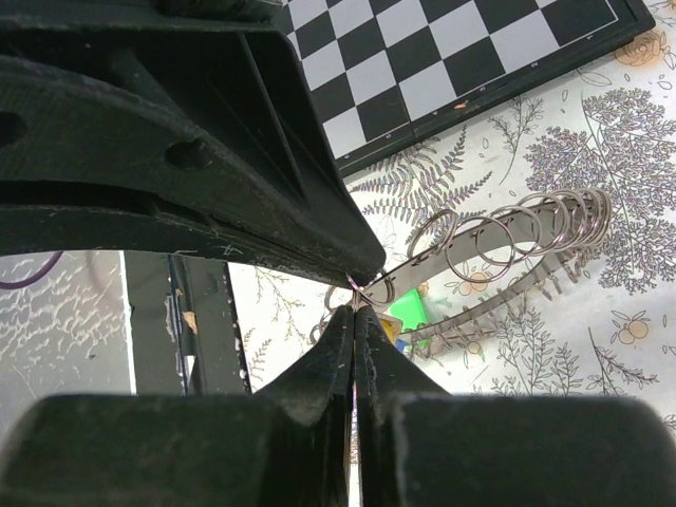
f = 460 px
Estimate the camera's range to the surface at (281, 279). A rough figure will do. 38 centimetres
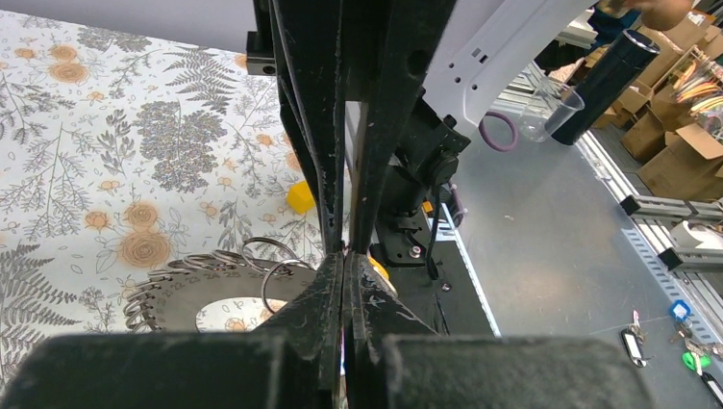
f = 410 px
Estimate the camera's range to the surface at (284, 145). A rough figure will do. 55 centimetres
